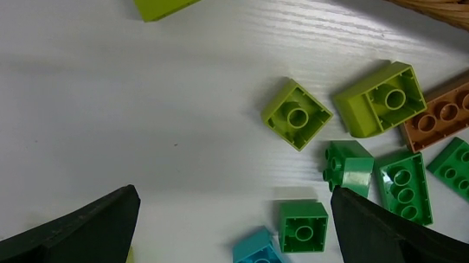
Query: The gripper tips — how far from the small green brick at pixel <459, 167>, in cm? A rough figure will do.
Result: 19
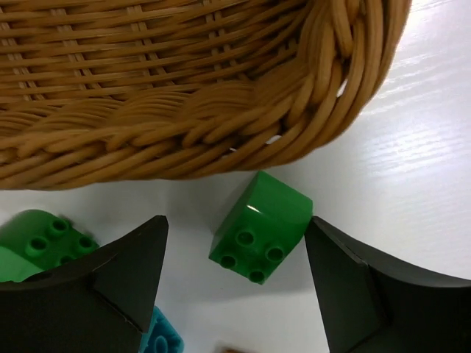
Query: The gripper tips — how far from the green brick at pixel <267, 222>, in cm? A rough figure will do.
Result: 3
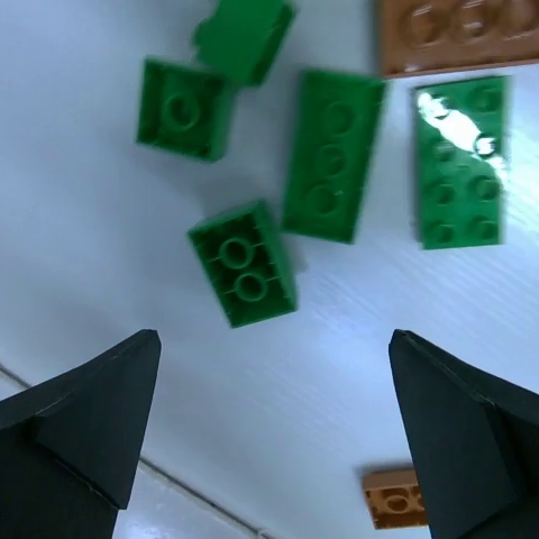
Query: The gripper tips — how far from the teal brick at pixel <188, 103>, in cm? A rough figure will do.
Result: 9
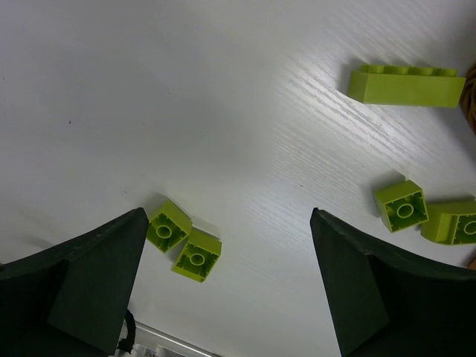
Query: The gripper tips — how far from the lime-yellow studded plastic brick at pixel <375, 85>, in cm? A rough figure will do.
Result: 13
